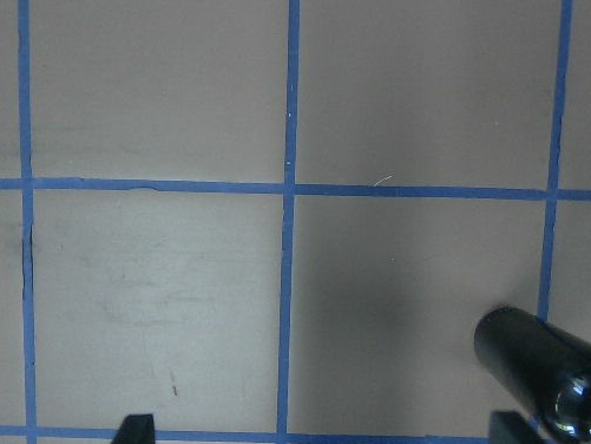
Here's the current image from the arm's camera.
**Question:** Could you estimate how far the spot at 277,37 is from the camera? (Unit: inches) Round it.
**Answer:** 19 inches

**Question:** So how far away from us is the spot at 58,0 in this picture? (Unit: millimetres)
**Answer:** 482 millimetres

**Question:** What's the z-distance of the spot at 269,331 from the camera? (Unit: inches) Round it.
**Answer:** 20 inches

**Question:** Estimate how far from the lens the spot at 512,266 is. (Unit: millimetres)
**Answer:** 515 millimetres

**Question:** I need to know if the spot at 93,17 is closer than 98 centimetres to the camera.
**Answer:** Yes

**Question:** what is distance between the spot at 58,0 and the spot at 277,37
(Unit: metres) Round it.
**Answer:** 0.20 metres

